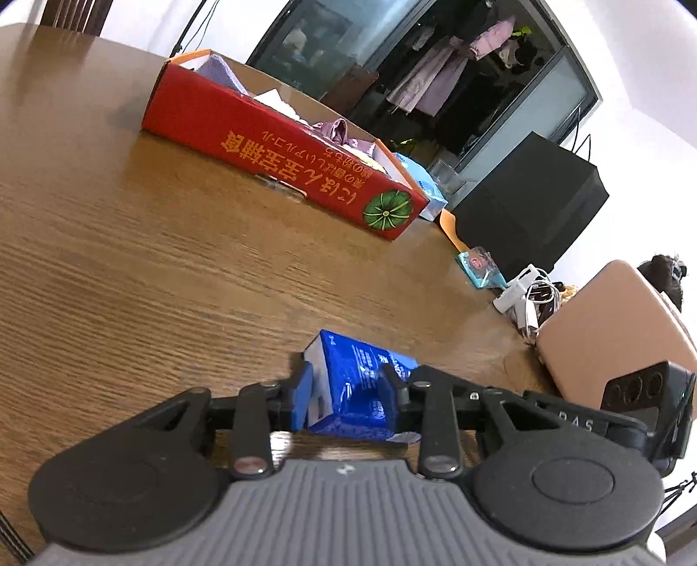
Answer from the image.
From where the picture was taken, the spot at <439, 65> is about 2.536 m away.
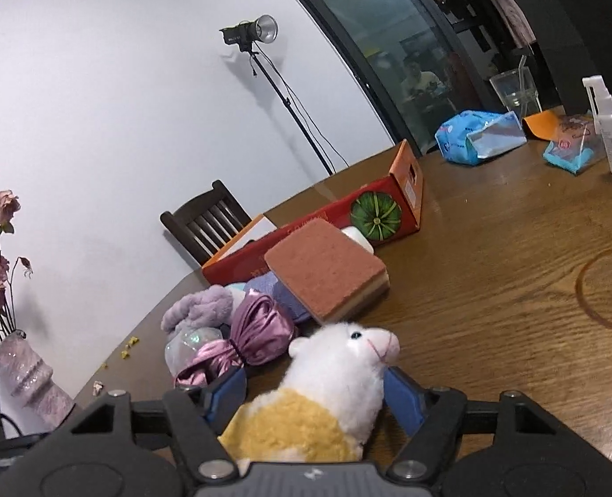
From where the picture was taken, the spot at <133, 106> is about 1.190 m away.
